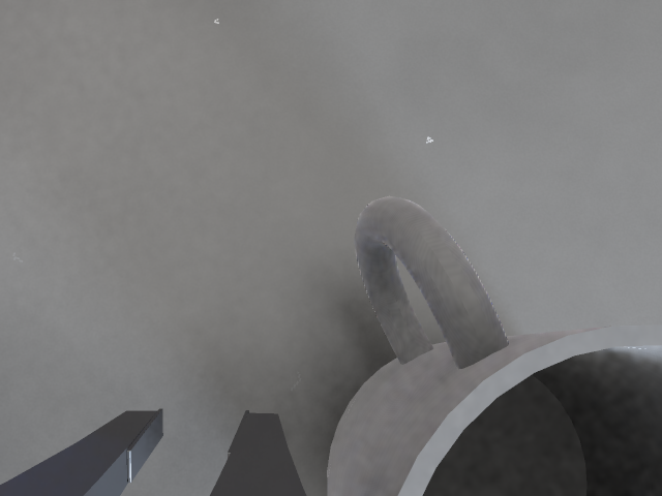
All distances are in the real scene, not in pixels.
- line length pixel (562, 79) to pixel (549, 490): 5.2 inches
- depth reading for the mug @ (560, 414): 7.8 inches
- pixel (129, 58)–the mug @ (560, 414) distance: 6.8 inches
- measured depth of pixel (614, 236): 8.4 inches
